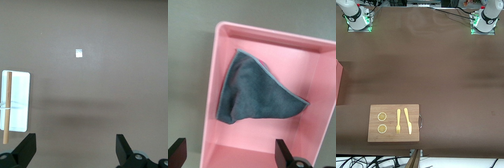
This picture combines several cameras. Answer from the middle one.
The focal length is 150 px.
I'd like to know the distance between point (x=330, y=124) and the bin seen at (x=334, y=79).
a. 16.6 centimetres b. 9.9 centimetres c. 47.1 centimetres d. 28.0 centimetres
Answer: a
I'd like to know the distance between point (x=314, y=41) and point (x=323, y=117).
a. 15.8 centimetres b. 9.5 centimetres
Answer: a
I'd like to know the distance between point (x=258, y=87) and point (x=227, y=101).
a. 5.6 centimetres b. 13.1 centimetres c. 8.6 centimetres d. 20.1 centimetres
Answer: c
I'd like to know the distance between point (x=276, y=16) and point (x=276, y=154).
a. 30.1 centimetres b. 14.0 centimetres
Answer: a
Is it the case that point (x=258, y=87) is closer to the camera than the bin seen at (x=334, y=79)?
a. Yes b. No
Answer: b
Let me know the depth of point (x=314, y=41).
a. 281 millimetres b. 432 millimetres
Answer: a
